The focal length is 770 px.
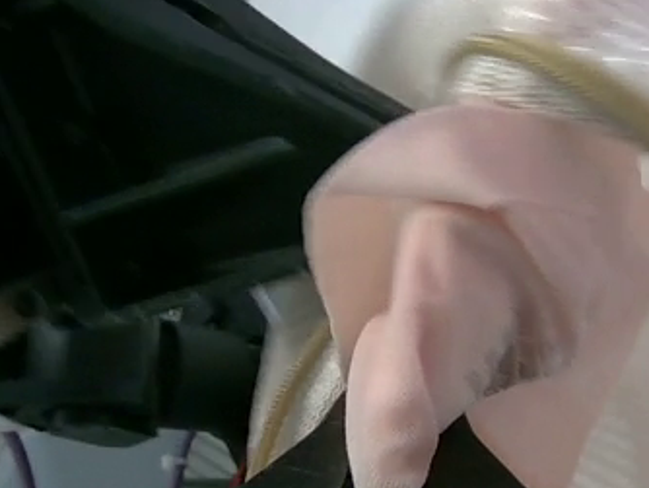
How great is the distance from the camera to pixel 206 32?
5.84 inches

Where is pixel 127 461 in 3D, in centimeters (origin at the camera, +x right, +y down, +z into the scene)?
(-14.7, 16.5, 59.2)

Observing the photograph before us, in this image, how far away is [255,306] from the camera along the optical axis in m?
0.50

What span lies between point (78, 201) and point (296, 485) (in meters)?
0.09

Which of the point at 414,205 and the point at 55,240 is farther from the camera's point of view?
the point at 55,240

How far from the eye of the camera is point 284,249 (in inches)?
6.06

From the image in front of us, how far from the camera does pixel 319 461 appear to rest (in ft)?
0.31

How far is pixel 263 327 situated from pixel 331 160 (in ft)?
1.14

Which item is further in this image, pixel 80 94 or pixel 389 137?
pixel 80 94

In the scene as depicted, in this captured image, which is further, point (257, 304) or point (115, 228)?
point (257, 304)

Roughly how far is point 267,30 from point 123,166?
0.04 meters

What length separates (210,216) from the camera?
0.523 ft

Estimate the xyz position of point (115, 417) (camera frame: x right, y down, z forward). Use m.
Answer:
(-0.103, 0.086, 0.393)

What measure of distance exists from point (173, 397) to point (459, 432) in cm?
34.0

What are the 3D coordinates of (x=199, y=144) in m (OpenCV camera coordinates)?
(-0.024, -0.019, 0.154)

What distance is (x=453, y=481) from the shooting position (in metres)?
0.09

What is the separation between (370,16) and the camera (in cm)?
48.1

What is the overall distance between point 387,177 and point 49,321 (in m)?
0.09

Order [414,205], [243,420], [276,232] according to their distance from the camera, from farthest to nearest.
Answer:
[243,420] > [276,232] > [414,205]

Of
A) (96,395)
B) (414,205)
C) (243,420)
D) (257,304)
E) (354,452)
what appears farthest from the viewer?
(257,304)

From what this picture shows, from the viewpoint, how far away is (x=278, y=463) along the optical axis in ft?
0.31

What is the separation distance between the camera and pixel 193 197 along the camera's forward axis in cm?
15.9

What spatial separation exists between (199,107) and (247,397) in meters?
0.32
